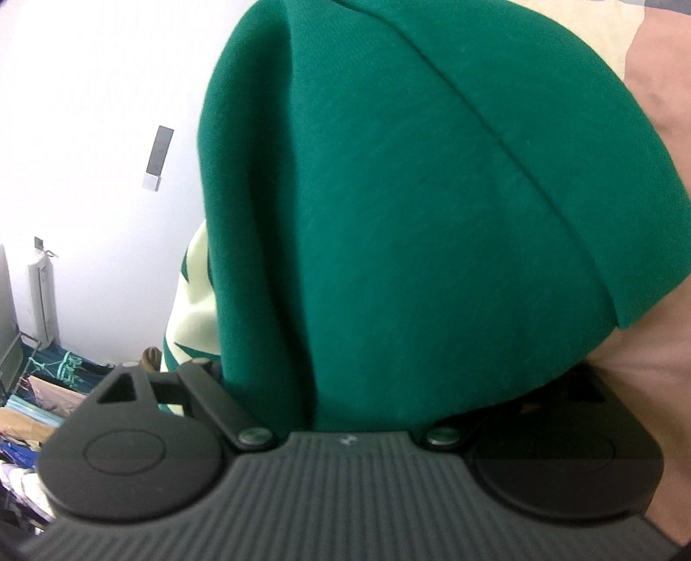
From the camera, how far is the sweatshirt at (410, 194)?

It's about 61 millimetres away.

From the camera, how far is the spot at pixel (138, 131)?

It's about 1254 millimetres away.

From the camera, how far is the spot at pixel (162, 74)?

It's about 1164 millimetres away.

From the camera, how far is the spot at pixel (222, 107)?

It's about 74 millimetres away.

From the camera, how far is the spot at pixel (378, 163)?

It's about 63 millimetres away.

